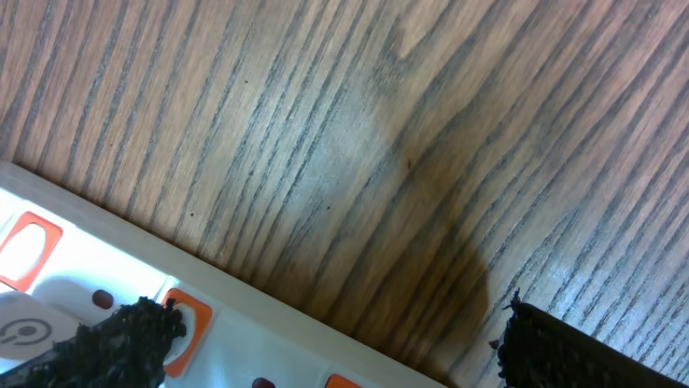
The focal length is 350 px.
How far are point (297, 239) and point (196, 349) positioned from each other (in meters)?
0.043

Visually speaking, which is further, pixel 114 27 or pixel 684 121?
pixel 114 27

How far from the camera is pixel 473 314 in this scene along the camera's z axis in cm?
11.0

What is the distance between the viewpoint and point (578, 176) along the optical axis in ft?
0.330

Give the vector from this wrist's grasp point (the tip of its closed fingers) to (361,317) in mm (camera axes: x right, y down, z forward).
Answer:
(7, 6, 20)

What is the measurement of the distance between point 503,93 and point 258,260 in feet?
0.305

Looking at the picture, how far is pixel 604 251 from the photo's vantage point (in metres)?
0.102

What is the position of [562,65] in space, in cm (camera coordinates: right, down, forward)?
(6.3, -3.6, 9.8)

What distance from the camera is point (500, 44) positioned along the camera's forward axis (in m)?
0.100

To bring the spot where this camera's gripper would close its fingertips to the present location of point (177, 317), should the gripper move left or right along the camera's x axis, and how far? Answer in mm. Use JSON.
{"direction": "left", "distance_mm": 48}

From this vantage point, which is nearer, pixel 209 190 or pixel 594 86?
pixel 594 86

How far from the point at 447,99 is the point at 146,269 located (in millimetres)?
104

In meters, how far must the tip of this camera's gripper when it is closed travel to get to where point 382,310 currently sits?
0.024

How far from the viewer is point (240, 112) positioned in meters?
0.114

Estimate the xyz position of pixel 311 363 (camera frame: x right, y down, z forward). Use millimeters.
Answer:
(-8, 48, 98)

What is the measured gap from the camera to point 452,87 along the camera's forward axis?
10.3 cm

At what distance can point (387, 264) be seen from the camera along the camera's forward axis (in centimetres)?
11.2

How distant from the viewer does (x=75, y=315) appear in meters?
0.095

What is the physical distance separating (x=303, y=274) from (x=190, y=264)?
3.7 centimetres

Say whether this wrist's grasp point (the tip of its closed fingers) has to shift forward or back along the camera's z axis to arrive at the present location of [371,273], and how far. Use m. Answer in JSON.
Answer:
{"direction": "forward", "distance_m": 0.018}

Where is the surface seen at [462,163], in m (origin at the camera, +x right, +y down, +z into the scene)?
(0.036, -0.009, 0.105)

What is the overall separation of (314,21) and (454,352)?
11.4cm

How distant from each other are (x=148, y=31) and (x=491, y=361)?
156 mm

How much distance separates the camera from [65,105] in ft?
0.405
